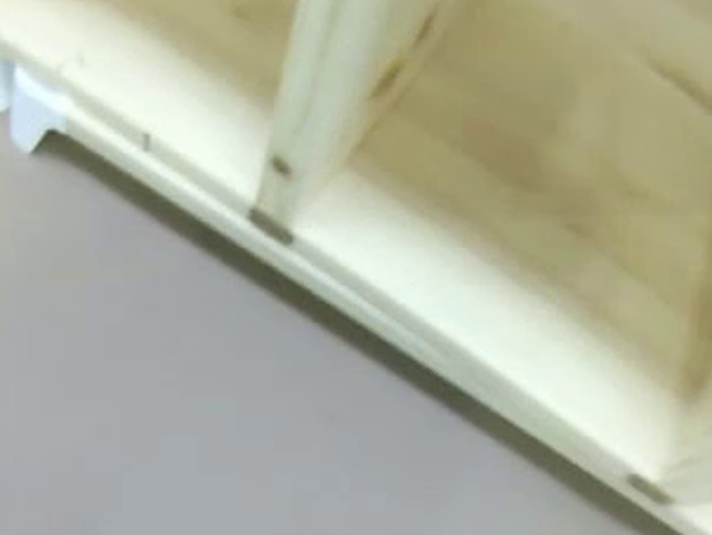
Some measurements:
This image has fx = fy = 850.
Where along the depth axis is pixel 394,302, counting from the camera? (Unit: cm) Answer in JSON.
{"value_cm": 33.1}
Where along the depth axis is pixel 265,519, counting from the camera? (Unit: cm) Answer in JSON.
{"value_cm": 35.2}
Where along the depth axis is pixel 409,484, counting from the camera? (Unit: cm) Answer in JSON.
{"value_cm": 37.1}
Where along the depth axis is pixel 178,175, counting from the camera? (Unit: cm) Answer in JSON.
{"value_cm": 34.7}
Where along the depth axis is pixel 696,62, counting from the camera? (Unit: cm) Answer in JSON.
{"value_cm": 37.6}
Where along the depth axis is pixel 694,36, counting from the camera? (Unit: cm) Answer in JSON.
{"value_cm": 36.6}
